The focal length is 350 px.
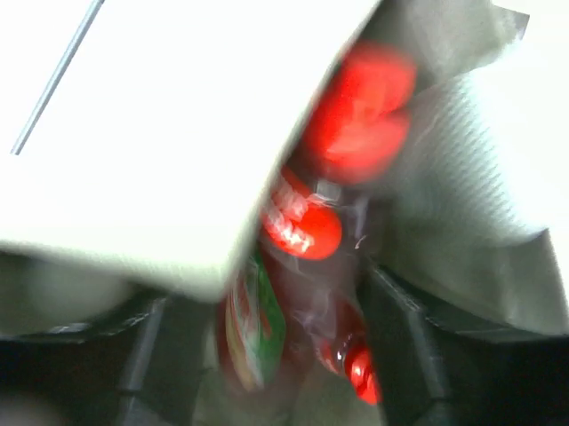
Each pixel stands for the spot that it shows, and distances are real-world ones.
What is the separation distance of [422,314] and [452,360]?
0.075ft

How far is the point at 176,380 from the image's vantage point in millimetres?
98

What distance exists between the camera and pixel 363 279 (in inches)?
5.16

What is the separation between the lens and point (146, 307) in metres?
0.089

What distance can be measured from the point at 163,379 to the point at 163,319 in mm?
15

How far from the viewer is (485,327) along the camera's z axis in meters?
0.073

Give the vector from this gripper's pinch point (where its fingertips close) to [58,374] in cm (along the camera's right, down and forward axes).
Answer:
(-3.2, 0.4, -9.9)

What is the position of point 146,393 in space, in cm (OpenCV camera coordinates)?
(-3.2, 4.0, 7.8)

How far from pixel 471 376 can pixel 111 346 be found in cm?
6.2

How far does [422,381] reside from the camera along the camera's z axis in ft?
0.243

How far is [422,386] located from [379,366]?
0.121ft

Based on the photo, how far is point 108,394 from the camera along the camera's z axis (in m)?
0.063

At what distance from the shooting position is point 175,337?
0.098 metres

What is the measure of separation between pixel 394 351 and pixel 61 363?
0.077 metres

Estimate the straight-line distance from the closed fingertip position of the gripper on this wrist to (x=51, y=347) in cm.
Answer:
10.6

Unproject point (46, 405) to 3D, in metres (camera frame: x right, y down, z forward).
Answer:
(-0.036, 0.028, 0.052)

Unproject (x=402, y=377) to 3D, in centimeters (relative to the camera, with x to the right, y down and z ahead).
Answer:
(2.9, 4.1, 8.8)

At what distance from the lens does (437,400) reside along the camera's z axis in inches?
2.65

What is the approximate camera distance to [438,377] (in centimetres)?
6.6
